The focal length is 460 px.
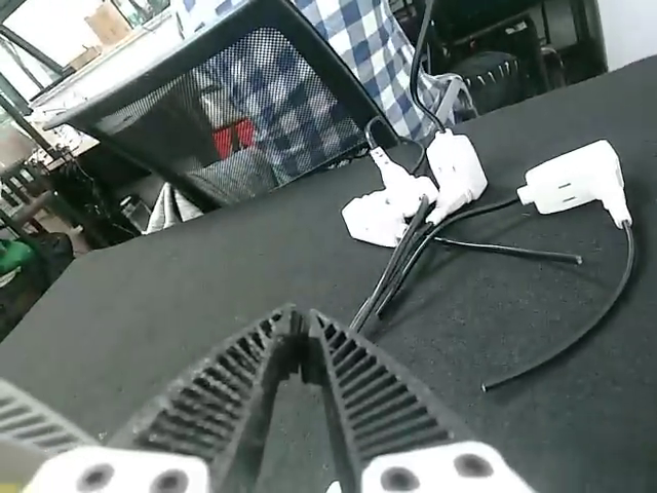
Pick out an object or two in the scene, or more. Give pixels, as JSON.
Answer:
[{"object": "loose cable", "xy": [582, 338]}, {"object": "black mesh chair", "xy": [205, 114]}]

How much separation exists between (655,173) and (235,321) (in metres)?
0.299

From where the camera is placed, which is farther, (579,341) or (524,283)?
(524,283)

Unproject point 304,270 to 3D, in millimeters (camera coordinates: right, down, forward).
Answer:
(-15, 24, 371)

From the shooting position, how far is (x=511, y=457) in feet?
0.665

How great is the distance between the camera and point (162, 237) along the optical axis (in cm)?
56.5

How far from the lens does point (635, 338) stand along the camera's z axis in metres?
0.211

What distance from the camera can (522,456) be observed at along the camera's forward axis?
0.660 feet

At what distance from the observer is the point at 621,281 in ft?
0.755

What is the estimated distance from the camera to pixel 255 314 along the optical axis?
36.5 centimetres

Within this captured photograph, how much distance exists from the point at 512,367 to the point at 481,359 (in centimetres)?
1.6

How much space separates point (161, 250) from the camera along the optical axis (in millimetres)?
543

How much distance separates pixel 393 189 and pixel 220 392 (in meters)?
0.268

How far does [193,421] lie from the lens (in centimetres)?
8.8

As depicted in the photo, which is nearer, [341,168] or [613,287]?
[613,287]

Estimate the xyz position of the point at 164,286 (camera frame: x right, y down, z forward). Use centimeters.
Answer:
(-16.2, 4.6, 47.9)

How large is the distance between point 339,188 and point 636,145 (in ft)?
0.757

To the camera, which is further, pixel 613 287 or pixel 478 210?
pixel 478 210
